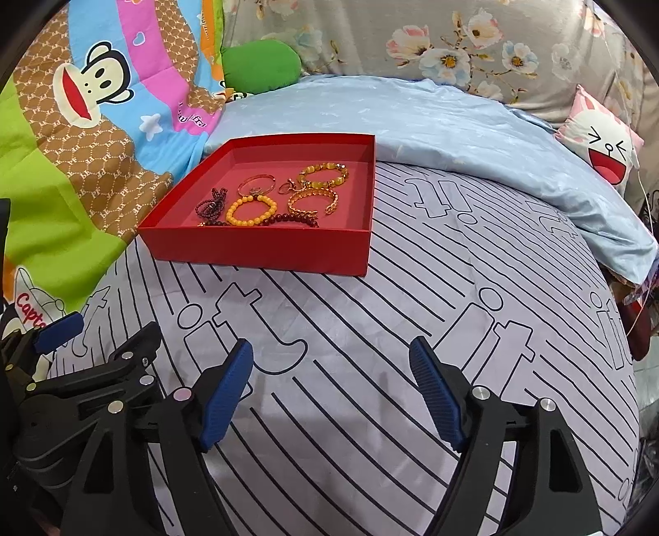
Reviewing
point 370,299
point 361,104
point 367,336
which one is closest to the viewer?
point 367,336

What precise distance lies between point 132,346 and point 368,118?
0.511 meters

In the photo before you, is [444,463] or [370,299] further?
[370,299]

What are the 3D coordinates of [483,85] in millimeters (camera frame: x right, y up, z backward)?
(646, 814, -700)

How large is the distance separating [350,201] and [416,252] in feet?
0.349

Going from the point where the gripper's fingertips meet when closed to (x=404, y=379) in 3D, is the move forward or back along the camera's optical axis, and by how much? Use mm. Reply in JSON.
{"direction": "forward", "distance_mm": 29}

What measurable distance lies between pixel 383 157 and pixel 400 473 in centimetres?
39.1

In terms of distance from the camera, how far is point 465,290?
203 millimetres

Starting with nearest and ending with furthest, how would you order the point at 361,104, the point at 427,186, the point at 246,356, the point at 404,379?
the point at 246,356 → the point at 404,379 → the point at 427,186 → the point at 361,104

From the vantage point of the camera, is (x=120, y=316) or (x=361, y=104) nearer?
(x=120, y=316)

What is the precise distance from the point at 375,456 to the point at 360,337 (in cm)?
8.6

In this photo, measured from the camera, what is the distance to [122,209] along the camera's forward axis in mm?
292

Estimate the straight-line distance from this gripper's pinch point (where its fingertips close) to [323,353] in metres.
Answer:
0.048

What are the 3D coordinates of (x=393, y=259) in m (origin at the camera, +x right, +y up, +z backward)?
(0.057, 0.016, -0.229)

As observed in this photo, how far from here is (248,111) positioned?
0.508 meters

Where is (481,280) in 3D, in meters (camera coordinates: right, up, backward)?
(0.140, -0.003, -0.208)

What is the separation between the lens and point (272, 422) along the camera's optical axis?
14.3 cm

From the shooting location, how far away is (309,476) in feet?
0.395

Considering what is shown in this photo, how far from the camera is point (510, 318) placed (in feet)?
0.590

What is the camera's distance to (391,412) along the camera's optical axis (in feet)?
0.474

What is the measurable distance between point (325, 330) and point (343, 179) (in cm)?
21.5

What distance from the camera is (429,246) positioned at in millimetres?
240

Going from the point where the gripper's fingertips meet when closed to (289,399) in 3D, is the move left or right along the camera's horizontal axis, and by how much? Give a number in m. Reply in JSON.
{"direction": "left", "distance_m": 0.028}

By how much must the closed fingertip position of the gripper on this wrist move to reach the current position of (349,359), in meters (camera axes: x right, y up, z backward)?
(0.012, -0.020, -0.041)

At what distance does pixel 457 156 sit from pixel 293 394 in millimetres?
382

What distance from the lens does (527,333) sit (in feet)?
0.553

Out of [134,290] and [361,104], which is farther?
[361,104]
